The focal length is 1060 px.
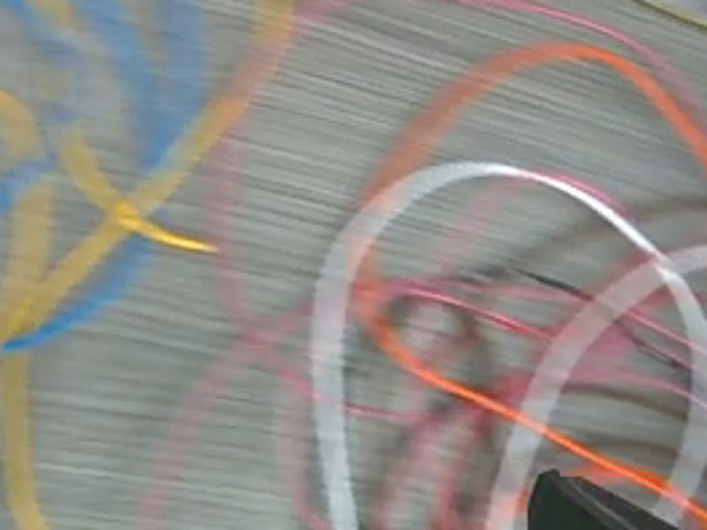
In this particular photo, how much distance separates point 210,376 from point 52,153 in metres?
0.065

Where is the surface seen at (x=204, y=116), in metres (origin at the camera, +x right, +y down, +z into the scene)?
(-0.036, -0.036, 0.258)

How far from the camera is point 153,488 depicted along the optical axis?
24.8 centimetres

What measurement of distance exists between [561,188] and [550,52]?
37mm

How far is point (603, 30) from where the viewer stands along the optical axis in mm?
302

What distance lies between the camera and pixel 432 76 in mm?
282

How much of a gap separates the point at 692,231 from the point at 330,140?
11.2 centimetres

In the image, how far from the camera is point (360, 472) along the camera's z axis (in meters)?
0.269

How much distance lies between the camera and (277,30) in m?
0.266

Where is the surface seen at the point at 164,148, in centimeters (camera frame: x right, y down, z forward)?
(-4.6, -2.8, 25.3)

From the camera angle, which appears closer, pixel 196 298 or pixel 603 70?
pixel 196 298

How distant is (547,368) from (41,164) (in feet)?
0.471

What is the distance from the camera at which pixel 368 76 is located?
0.901 feet

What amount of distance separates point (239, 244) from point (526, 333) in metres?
0.083

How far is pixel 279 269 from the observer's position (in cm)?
26.3

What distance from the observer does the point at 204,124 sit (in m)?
0.258

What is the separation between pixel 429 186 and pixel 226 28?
6.6cm

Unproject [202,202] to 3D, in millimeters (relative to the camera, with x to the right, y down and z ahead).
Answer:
(-37, -15, 256)

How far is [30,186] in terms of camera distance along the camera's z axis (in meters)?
0.240

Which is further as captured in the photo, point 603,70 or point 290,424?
point 603,70

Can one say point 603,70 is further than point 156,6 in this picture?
Yes
